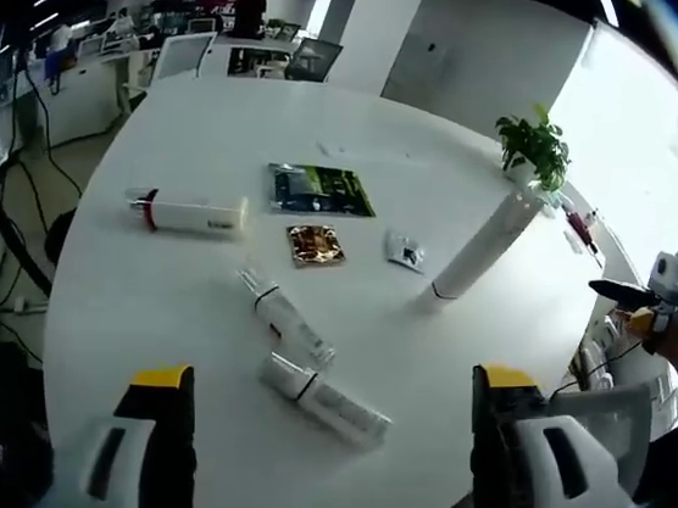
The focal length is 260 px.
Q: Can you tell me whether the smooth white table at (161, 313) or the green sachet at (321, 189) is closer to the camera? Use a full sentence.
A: From the camera's viewpoint, the closer of the smooth white table at (161, 313) and the green sachet at (321, 189) is the smooth white table.
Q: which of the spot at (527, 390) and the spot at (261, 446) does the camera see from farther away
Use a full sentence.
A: Ranking the spot at (527, 390) and the spot at (261, 446) by depth, the farther comes out as the spot at (261, 446).
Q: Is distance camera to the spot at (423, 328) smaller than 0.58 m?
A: yep
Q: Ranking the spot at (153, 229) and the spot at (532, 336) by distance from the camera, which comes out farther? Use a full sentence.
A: Of the pair the spot at (153, 229) and the spot at (532, 336), the one farther out is the spot at (532, 336).
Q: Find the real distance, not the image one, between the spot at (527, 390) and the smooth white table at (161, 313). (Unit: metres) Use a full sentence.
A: From the spot at (527, 390) to the smooth white table at (161, 313) it is 0.279 m.
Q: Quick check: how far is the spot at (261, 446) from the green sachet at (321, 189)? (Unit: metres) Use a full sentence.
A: The straight-line distance between the spot at (261, 446) and the green sachet at (321, 189) is 0.345 m.
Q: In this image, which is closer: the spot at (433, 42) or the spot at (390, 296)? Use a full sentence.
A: In the depth comparison of the spot at (433, 42) and the spot at (390, 296), the closer one is the spot at (390, 296).
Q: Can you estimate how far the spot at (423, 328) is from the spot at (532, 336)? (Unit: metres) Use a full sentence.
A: The vector from the spot at (532, 336) to the spot at (423, 328) has a length of 0.240 m.
